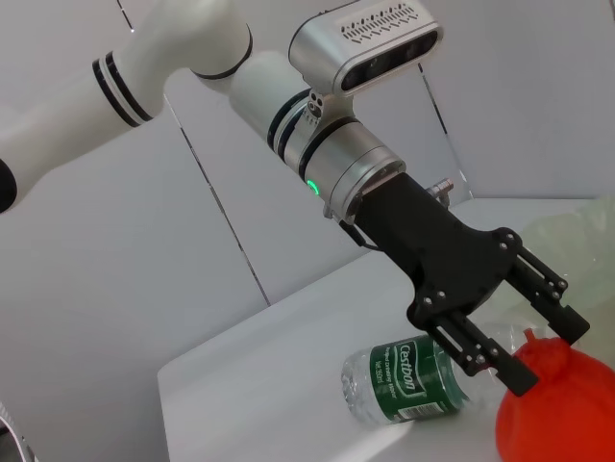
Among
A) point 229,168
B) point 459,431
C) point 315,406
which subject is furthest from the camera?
point 229,168

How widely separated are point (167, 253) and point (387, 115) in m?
0.425

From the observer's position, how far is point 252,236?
37.06 inches

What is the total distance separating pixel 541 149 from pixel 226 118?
464 millimetres

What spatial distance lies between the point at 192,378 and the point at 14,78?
476 mm

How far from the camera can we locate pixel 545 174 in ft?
2.701

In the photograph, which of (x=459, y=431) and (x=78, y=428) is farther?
(x=78, y=428)

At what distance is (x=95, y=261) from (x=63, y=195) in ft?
0.340

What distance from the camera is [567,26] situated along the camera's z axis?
666mm

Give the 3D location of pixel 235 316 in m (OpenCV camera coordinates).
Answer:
(-0.126, 0.136, 0.943)

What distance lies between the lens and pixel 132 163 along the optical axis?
0.868m

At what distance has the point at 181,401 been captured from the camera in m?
0.715

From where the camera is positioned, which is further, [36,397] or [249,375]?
[36,397]

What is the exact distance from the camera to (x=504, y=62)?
79.0 cm

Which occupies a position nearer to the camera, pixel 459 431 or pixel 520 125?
pixel 459 431

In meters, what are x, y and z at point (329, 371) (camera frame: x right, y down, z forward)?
(0.016, 0.147, 0.616)

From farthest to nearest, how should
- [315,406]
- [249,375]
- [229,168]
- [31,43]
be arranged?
1. [229,168]
2. [31,43]
3. [249,375]
4. [315,406]

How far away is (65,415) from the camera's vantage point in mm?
862

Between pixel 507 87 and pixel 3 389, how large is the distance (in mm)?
825

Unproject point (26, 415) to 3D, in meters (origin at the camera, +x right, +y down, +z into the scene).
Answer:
(-0.414, 0.264, 0.847)

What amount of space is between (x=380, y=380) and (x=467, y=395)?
65 millimetres

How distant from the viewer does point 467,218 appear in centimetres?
92.2

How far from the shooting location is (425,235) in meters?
0.358
